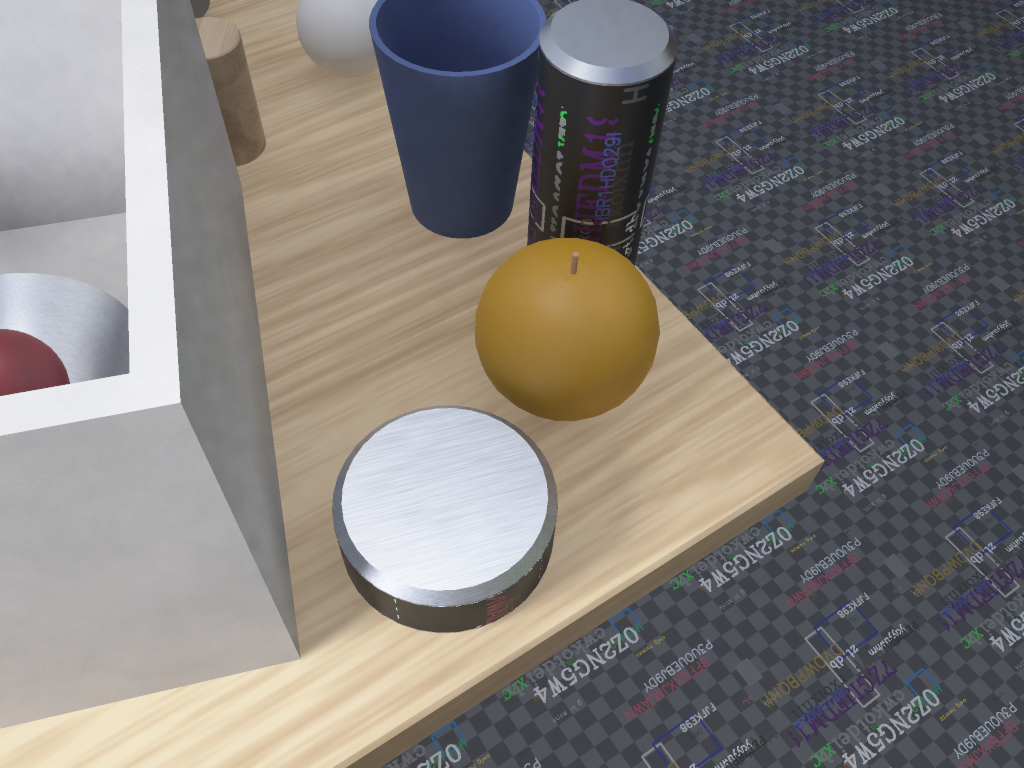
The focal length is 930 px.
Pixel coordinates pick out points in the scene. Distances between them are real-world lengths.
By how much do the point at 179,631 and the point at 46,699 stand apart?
0.061 m

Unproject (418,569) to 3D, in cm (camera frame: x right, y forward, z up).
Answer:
(-3.3, 33.1, -6.6)

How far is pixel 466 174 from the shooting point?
431 mm

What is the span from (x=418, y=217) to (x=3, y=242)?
20.4 cm

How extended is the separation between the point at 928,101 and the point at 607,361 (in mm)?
1656

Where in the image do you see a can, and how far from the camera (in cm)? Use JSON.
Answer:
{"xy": [445, 518], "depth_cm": 34.3}

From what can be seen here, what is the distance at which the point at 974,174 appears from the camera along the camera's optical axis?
1632mm

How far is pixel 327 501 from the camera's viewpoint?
385mm

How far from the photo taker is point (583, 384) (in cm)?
36.4

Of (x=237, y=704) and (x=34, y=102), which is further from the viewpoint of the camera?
(x=34, y=102)

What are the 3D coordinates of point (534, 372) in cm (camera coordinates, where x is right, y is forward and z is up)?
(0.9, 36.3, 0.4)

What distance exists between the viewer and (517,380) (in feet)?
1.214

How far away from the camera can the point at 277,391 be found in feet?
1.363

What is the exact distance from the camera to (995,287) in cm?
147.9

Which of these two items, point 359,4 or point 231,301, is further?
point 359,4

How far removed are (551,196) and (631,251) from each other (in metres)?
0.053

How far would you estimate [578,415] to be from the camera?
380 mm

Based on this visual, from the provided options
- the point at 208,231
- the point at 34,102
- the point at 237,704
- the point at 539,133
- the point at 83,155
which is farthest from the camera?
the point at 83,155
